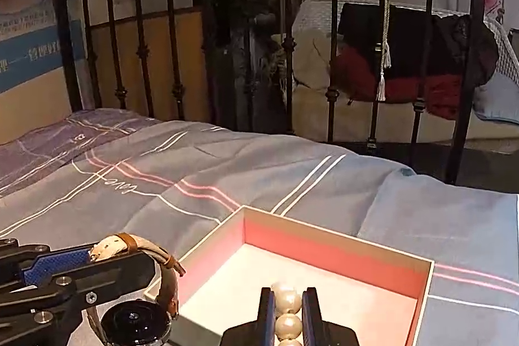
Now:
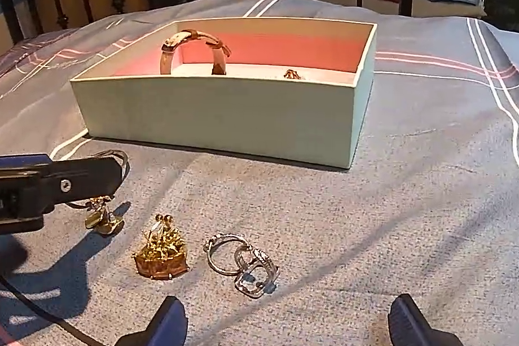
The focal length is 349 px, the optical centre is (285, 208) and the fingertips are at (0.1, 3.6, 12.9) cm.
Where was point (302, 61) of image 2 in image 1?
[361, 276]
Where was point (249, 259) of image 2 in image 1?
out of view
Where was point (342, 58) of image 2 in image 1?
[400, 281]
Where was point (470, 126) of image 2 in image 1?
out of view
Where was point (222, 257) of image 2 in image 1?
out of view
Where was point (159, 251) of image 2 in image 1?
out of view
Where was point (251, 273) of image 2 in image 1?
out of view
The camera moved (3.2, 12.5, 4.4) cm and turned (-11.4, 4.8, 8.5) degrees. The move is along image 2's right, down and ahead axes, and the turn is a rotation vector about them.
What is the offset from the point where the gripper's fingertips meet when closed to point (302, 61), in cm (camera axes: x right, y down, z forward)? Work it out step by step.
Same point in image 1: (361, 276)
Lens distortion: too large to triangulate
Depth by eye ≈ 29.7 cm
Right of the camera ≈ 1.6 cm
Down from the camera ≈ -13.4 cm
From the fingertips = (right, down, depth) - fingertips = (1.6, -13.4, 29.7) - (0.1, 3.6, 12.9) = (1.5, -17.0, 16.8) cm
Is that point where the fingertips would close? no
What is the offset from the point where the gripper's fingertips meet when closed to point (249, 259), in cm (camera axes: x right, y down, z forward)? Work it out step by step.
Same point in image 1: out of view, so can't triangulate
Depth by eye ≈ 14.3 cm
Right of the camera = (x - centre x) * depth / focal length = (249 - 285) * 14.3 / 349 = -1.5 cm
Down from the camera = (y - centre y) * depth / focal length = (259 - 208) * 14.3 / 349 = 2.1 cm
From the fingertips = (right, down, depth) - fingertips = (-1.5, 2.1, 14.3) - (0.1, 3.6, 12.9) = (-1.6, -1.5, 1.4) cm
Is that point where the fingertips would close? no
